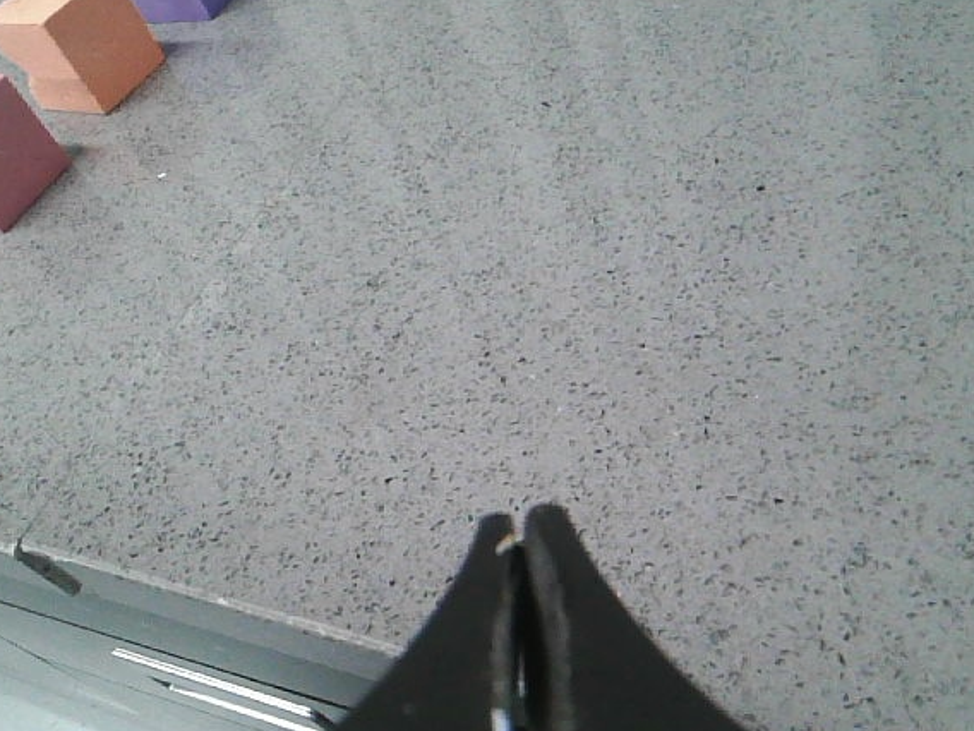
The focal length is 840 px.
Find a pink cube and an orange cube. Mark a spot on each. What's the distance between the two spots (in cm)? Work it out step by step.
Pink cube: pixel (19, 158), depth: about 46.1 cm
Orange cube: pixel (69, 28), depth: about 48.7 cm
Offset across the image: about 8.1 cm
Depth offset = 48.7 - 46.1 = 2.6 cm
Total distance = sqrt(offset across the image^2 + depth offset^2) = sqrt(8.1^2 + 2.6^2) = 8.5 cm
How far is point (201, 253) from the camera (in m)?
0.41
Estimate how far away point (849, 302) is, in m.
0.30
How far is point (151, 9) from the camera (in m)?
0.59
